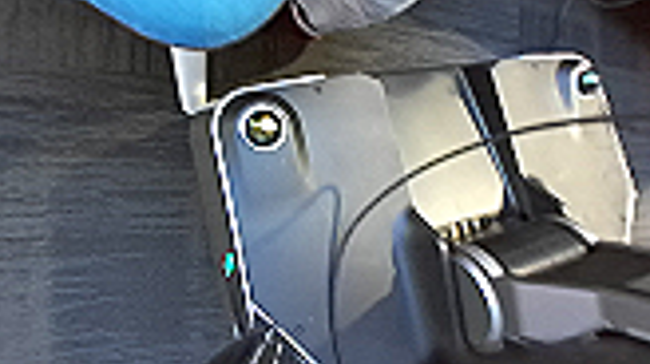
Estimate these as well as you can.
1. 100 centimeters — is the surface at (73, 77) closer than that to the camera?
Yes
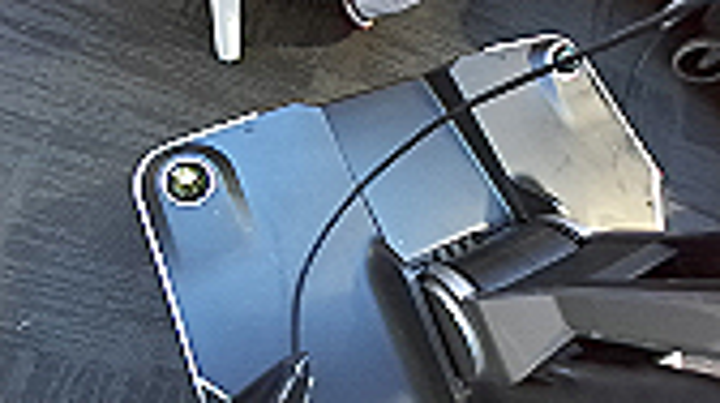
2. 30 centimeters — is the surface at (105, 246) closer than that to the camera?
No
